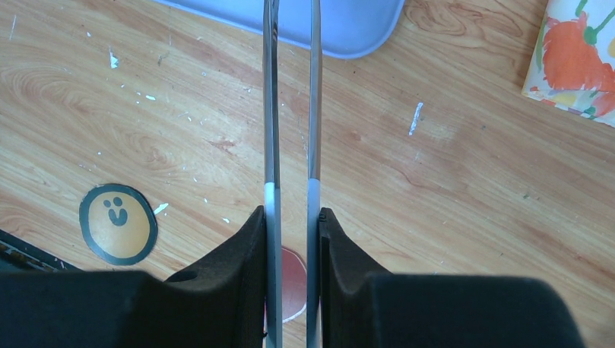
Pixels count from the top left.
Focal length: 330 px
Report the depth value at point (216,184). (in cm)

Somewhere near 29.3 cm.

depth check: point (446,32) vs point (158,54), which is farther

Looks like point (158,54).

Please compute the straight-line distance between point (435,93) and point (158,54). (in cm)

22.2 cm

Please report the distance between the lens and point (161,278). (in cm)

The camera is 33.5 cm from point (161,278).

